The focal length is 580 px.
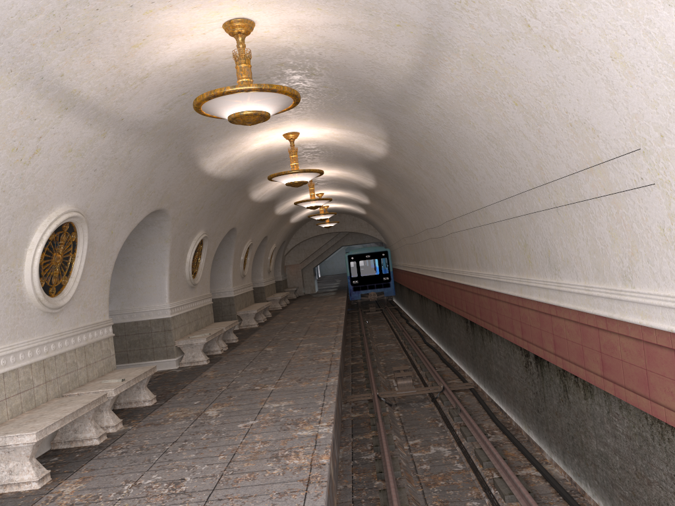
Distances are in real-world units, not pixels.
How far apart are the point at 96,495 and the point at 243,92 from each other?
3.59 m

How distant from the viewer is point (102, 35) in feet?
15.9

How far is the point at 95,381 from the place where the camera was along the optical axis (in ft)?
24.4

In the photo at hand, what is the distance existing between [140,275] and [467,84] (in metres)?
7.73

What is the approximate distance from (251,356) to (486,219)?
18.5ft

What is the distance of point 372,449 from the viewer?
828cm

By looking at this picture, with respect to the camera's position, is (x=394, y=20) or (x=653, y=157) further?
(x=394, y=20)

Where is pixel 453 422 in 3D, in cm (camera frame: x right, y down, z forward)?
(181, 263, 907)

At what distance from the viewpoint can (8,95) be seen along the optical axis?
469 cm

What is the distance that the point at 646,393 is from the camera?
436cm

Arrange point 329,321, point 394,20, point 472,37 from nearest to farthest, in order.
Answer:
point 472,37
point 394,20
point 329,321

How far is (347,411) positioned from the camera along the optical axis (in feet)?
34.3

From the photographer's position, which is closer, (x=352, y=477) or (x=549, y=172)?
(x=549, y=172)

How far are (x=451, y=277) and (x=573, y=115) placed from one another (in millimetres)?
8159

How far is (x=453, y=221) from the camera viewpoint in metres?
10.4

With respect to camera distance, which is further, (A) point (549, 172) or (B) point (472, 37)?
(A) point (549, 172)

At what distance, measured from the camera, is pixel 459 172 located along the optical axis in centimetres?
810

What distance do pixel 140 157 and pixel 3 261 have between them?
7.87 ft

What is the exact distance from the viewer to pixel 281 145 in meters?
11.2

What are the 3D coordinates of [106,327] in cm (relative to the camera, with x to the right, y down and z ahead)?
(-324, 105, 819)

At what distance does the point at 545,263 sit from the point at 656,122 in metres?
2.98

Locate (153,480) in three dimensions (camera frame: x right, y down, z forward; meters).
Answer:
(-1.58, 1.95, 5.00)

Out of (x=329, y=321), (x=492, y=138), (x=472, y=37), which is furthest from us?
(x=329, y=321)
